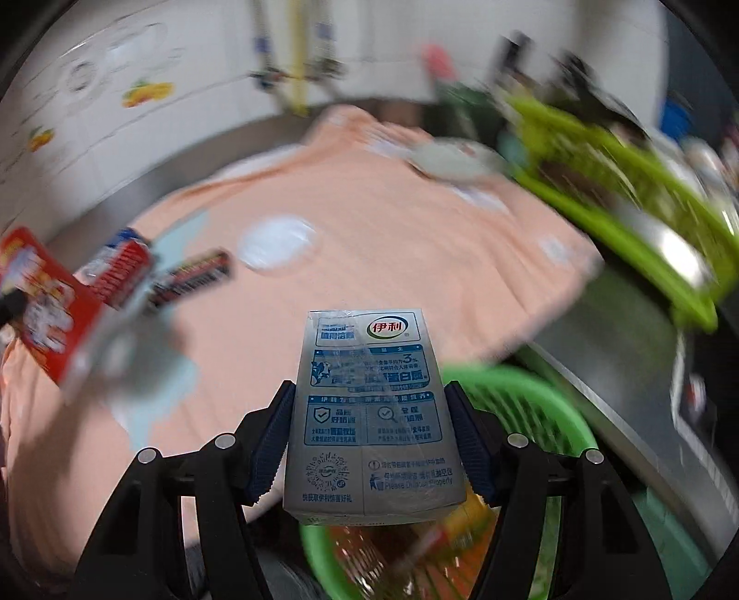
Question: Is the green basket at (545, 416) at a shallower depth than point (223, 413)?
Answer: No

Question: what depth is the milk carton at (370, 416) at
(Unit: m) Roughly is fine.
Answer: Around 0.10m.

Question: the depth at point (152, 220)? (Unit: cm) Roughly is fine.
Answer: Looks like 39cm.

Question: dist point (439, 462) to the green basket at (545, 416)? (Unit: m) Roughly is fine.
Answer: ~0.22m

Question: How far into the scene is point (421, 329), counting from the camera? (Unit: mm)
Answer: 142mm, roughly.

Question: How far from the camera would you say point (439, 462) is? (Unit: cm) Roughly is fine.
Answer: Close to 9cm.

